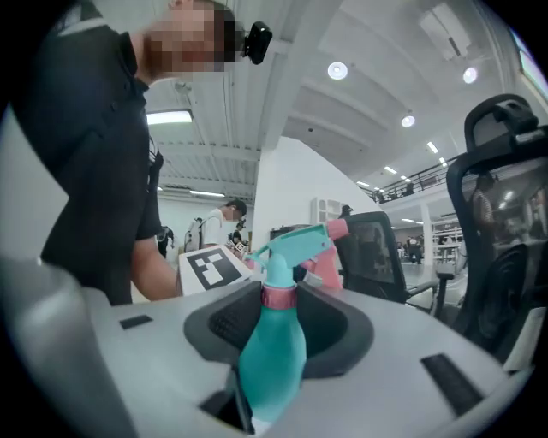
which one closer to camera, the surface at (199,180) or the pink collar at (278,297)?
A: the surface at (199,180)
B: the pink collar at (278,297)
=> B: the pink collar at (278,297)
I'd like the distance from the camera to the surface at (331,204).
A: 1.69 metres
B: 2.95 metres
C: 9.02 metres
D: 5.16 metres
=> B: 2.95 metres
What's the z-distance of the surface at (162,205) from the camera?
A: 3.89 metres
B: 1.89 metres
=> A: 3.89 metres
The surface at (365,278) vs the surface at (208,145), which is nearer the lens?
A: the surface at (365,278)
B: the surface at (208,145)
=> A: the surface at (365,278)
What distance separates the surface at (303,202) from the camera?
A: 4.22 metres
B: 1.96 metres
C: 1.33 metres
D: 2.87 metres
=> D: 2.87 metres
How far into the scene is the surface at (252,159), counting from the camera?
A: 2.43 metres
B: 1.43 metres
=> A: 2.43 metres
